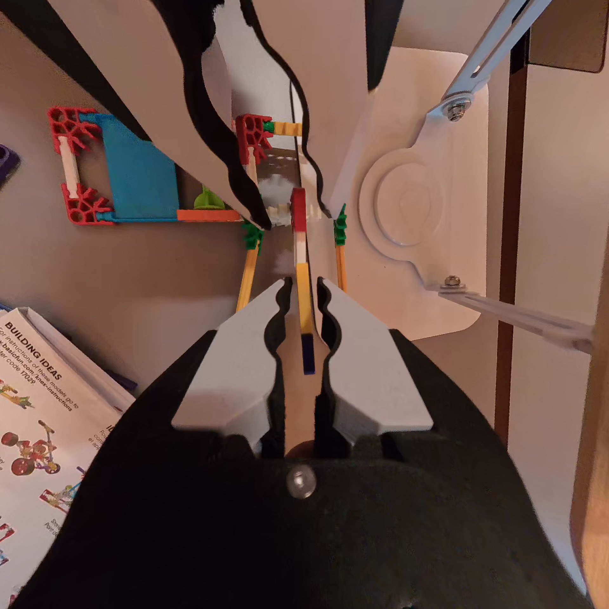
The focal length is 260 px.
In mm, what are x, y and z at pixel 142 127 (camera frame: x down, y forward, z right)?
(-58, 84, -53)

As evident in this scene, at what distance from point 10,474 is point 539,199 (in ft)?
1.503

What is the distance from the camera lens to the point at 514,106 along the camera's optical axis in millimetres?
226

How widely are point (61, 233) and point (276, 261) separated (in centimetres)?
13.3

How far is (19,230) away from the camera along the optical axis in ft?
0.494

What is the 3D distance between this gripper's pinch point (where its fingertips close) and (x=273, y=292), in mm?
41

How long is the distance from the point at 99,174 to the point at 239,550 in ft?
0.664

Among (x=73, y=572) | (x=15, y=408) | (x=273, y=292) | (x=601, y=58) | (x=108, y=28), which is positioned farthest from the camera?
(x=601, y=58)

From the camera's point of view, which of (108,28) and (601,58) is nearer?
(108,28)

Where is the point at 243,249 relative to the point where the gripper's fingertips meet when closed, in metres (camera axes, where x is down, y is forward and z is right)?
(-0.025, 0.032, -0.045)

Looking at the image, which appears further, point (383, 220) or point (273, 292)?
point (383, 220)

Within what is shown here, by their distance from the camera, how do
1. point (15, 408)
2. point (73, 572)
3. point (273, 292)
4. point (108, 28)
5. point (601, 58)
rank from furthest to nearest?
point (601, 58) → point (15, 408) → point (273, 292) → point (108, 28) → point (73, 572)

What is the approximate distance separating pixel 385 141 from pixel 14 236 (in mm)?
253

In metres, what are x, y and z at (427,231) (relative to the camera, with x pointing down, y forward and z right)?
(-0.059, 0.207, 0.099)

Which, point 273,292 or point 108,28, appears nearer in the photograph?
point 108,28

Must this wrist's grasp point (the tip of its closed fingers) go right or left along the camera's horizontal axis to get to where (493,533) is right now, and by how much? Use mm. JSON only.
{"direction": "right", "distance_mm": 31}

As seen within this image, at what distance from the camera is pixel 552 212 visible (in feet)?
0.831

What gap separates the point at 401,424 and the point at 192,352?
6.6 centimetres

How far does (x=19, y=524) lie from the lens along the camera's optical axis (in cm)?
15.3

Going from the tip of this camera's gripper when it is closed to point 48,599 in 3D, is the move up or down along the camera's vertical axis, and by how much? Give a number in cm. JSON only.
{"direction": "down", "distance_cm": 6.0}

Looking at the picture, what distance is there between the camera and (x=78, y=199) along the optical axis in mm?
151

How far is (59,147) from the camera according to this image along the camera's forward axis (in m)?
0.146

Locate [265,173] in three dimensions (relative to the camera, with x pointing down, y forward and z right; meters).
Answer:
(-0.093, 0.182, -0.028)

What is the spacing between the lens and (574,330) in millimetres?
96

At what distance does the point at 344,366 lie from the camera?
0.079 m

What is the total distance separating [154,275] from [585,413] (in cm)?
21.4

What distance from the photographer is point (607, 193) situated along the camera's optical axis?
269 millimetres
